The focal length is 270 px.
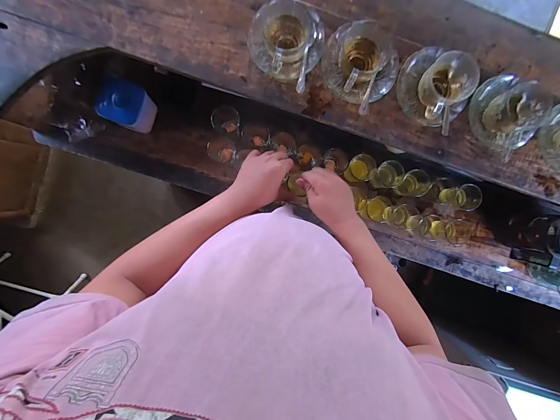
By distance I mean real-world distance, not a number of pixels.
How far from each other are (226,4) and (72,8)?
283 mm

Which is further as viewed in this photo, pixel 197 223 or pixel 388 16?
pixel 388 16

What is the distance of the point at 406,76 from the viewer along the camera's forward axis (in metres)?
0.500

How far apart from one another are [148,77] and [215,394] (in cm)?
69.2

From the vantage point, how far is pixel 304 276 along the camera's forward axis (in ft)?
1.057

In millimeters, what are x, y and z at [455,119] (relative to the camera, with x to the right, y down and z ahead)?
(340, -174, 514)

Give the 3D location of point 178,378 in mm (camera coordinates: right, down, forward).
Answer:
(-74, 123, 195)

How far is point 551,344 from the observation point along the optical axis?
107.7 centimetres

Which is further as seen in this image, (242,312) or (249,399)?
(242,312)

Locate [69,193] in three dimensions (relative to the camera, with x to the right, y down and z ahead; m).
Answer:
(-1.052, -0.077, 1.393)

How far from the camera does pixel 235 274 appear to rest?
30.4 centimetres

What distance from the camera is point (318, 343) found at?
0.243 meters

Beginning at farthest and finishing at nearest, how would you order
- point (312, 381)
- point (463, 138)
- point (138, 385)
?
point (463, 138), point (312, 381), point (138, 385)

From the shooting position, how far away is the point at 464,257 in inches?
26.38

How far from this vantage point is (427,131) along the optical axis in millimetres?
518

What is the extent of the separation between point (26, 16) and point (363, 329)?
0.774m

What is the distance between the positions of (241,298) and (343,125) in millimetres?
396

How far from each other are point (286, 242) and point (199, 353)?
19.1cm

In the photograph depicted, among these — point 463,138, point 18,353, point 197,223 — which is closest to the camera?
point 18,353

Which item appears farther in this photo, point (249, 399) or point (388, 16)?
point (388, 16)

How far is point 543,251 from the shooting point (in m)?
0.560

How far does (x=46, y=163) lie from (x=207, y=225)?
1373 millimetres

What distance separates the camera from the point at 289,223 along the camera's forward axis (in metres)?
0.431
